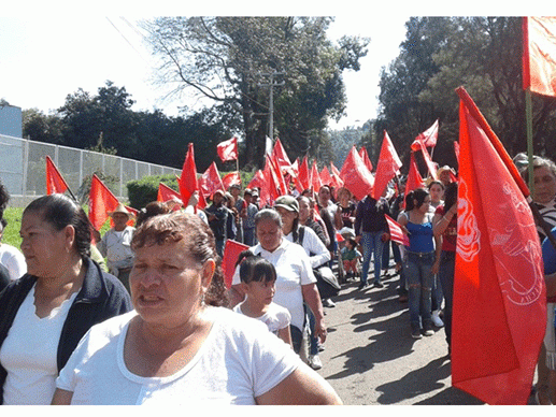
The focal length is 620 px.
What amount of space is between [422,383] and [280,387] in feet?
12.7

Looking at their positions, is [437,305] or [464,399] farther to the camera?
[437,305]

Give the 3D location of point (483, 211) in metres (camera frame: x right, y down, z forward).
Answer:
(0.96, 0.01, 2.87)

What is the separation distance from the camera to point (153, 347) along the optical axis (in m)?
1.93

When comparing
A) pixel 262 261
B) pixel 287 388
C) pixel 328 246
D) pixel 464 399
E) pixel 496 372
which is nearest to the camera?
pixel 287 388

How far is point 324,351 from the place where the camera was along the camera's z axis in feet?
21.5

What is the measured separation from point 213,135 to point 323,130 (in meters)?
9.72

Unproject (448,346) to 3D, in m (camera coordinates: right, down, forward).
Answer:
(1.64, 1.33, 5.92)

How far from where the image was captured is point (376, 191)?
9.36 m

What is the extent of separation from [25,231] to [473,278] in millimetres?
1977

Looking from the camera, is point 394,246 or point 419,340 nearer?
point 419,340

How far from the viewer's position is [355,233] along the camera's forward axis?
1062cm

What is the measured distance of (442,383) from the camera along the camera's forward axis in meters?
5.36

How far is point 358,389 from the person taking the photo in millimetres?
5259

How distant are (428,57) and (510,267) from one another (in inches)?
1532

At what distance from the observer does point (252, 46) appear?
28258 millimetres

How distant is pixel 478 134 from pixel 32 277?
213cm

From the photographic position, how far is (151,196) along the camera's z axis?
79.2 ft

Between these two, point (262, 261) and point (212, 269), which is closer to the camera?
point (212, 269)

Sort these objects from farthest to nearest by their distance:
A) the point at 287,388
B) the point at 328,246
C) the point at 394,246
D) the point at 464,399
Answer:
the point at 394,246 > the point at 328,246 > the point at 464,399 > the point at 287,388

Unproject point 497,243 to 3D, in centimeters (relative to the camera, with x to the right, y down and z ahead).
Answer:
(99, 16, 277)

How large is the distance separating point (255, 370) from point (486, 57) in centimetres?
2499

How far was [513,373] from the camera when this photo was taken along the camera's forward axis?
2652 mm
